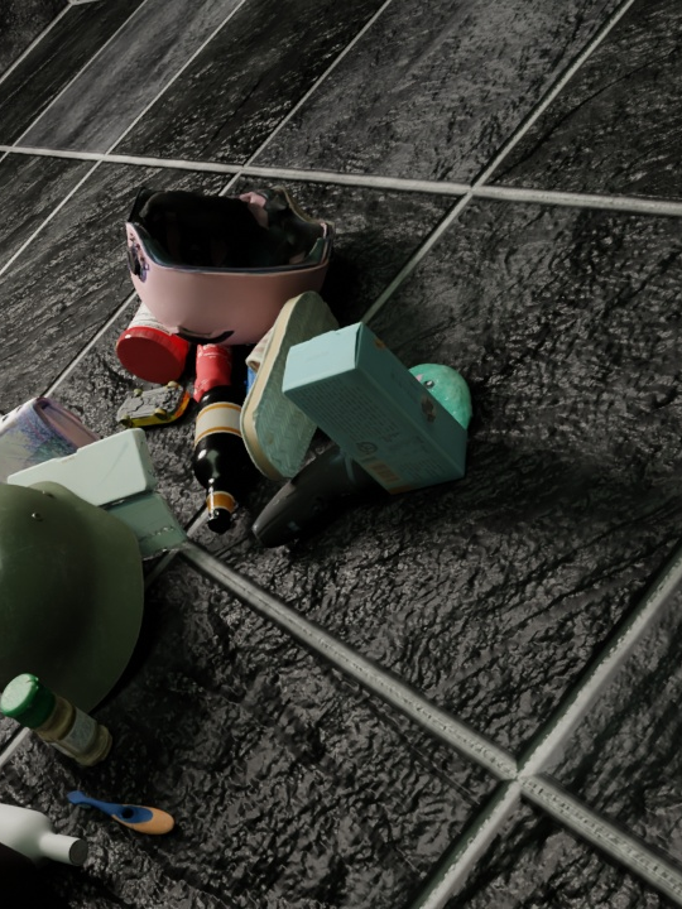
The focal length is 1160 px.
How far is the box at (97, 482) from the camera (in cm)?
121.8
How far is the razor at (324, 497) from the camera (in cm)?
105.3
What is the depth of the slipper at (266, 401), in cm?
112.8
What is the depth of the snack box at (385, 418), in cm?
97.4
